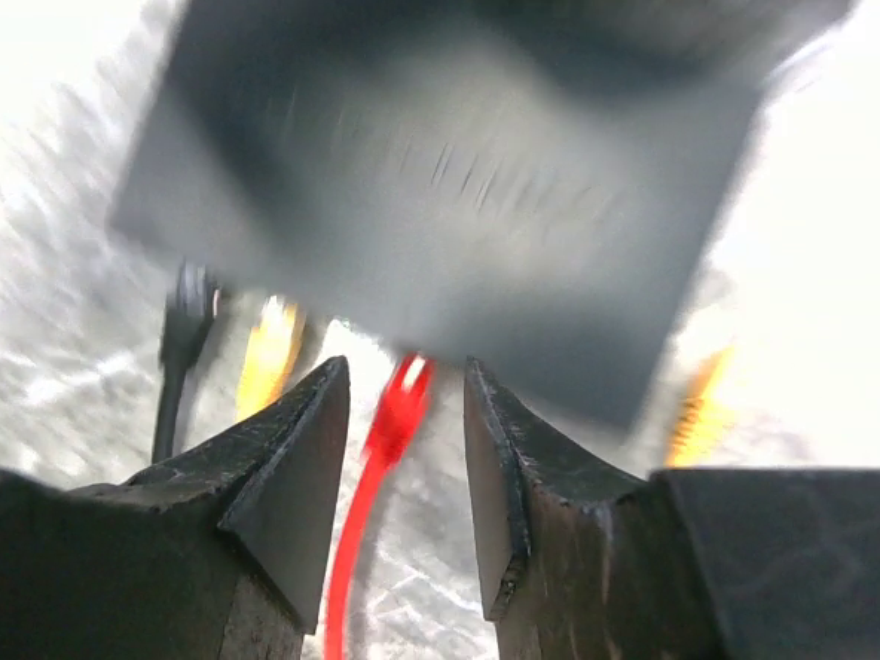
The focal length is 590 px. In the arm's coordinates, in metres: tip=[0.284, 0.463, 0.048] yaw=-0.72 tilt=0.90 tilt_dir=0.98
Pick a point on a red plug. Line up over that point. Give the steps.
Red plug: pixel (405, 399)
Going straight down, the gripper lands at: (419, 365)
Gap right in the image ≈ -0.003 m
Gap up in the image ≈ -0.010 m
Image right, in the arm's axes = (cos(yaw), sin(yaw)) = (cos(-0.72), sin(-0.72)) = (0.752, -0.659)
Image up, in the arm's axes = (-sin(yaw), cos(yaw)) = (0.659, 0.752)
Move = gap right * image right + gap up * image up = -0.003 * (0.752, -0.659) + (-0.010) * (0.659, 0.752) = (-0.009, -0.006) m
Goal = tip + move = (0.284, 0.463) + (-0.009, -0.006) = (0.275, 0.457) m
Length of the move = sqrt((-0.009)^2 + (-0.006)^2) = 0.011 m
Lined up already (within 0.02 m)? 0.011 < 0.02, so yes
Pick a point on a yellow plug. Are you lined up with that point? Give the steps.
Yellow plug: pixel (272, 341)
Going straight down, the gripper lands at: (419, 365)
Gap right in the image ≈ -0.044 m
Gap up in the image ≈ 0.006 m
Image right, in the arm's axes = (cos(yaw), sin(yaw)) = (cos(-0.72), sin(-0.72)) = (0.752, -0.659)
Image up, in the arm's axes = (-sin(yaw), cos(yaw)) = (0.659, 0.752)
Move = gap right * image right + gap up * image up = -0.044 * (0.752, -0.659) + 0.006 * (0.659, 0.752) = (-0.029, 0.034) m
Goal = tip + move = (0.284, 0.463) + (-0.029, 0.034) = (0.255, 0.497) m
Length of the move = sqrt((-0.029)^2 + 0.034^2) = 0.045 m
Lined up (within 0.02 m)? 0.045 >= 0.02, so no
